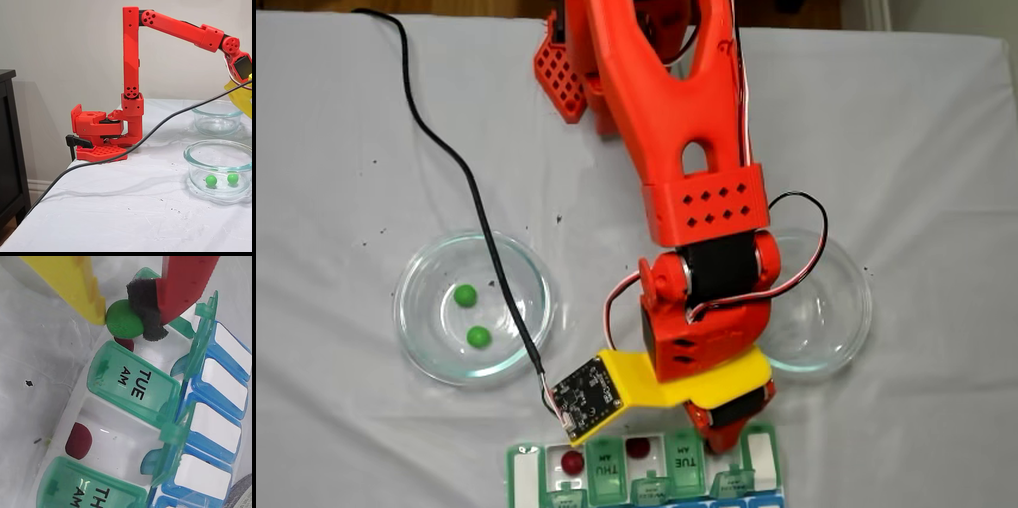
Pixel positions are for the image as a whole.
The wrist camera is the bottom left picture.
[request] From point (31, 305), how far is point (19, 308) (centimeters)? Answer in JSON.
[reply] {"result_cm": 1.0}
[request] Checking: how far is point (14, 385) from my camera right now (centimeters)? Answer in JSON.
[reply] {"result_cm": 11.3}
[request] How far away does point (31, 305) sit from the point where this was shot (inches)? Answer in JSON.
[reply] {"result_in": 4.8}
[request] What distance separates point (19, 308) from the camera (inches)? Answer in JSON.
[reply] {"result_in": 4.7}
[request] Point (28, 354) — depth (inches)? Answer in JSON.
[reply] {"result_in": 4.6}
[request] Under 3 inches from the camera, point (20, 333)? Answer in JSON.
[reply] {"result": false}
